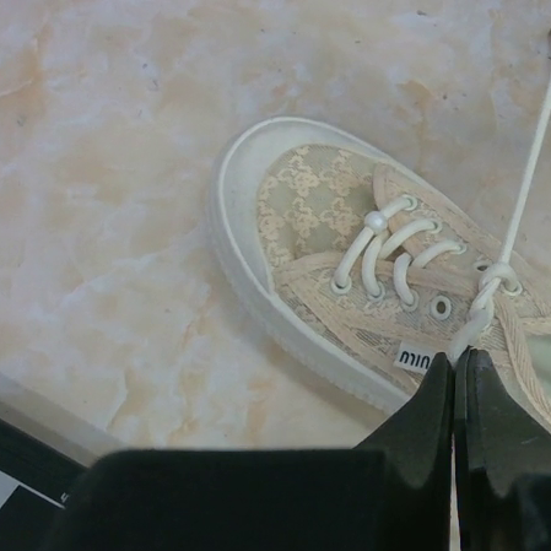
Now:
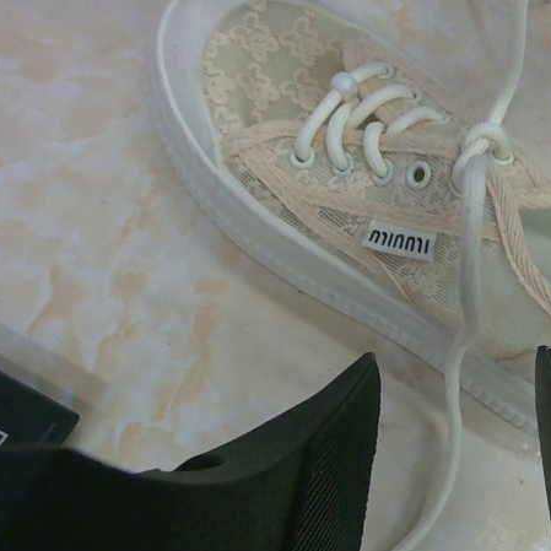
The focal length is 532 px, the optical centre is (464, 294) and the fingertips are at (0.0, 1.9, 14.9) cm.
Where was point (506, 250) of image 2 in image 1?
[516, 375]
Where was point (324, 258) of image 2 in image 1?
[362, 372]
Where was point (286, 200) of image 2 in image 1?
[328, 323]
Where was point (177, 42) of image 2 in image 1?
[235, 187]
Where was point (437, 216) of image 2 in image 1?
[457, 344]
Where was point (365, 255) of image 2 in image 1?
[396, 372]
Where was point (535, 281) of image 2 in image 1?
[541, 400]
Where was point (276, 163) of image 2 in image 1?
[320, 291]
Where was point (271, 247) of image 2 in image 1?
[315, 356]
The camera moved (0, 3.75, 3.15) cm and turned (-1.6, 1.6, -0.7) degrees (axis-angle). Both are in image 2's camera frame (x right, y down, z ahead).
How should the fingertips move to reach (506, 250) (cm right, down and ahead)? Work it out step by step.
Match in image 1: (516, 375)
Lens distortion: small
Corrected for the turn = (516, 375) rotated by (1.6, -1.6, 0.7) degrees = (500, 360)
Shift in y = 360 - 250 = 110 px
Pixels from centre = 360 - 294 = 66 px
Depth = (focal length · move down - pixels from centre · move ahead) / shift = (532 · 3.75 - 66 · 3.15) / 110 = (1995 - 207.9) / 110 = 1787.1 / 110 = 16.2 cm
Right of the camera = (x - centre x) · depth / focal length = (506 - 464) · 16.2 / 532 = 1.3 cm
Down from the camera = (y - centre y) · depth / focal length = (250 - 294) · 16.2 / 532 = -1.3 cm
Offset = (right, down, depth) - fingertips = (1.3, -1.3, 16.2) - (0.0, 1.9, 14.9) = (1.3, -3.2, 1.3) cm
Is that point where the fingertips would close? no
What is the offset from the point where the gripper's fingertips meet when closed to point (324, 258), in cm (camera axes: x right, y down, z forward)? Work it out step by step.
Match in image 1: (362, 372)
Lens distortion: small
Corrected for the turn = (362, 372) rotated by (1.6, -1.6, 0.7) degrees = (346, 356)
Shift in y = 356 - 258 = 98 px
Pixels from centre = 356 - 294 = 62 px
Depth = (focal length · move down - pixels from centre · move ahead) / shift = (532 · 3.75 - 62 · 3.15) / 98 = (1995 - 195.3) / 98 = 1799.7 / 98 = 18.4 cm
Right of the camera = (x - centre x) · depth / focal length = (324 - 464) · 18.4 / 532 = -4.8 cm
Down from the camera = (y - centre y) · depth / focal length = (258 - 294) · 18.4 / 532 = -1.2 cm
Offset = (right, down, depth) - fingertips = (-4.8, -1.2, 18.4) - (0.0, 1.9, 14.9) = (-4.8, -3.1, 3.5) cm
Is that point where the fingertips would close? no
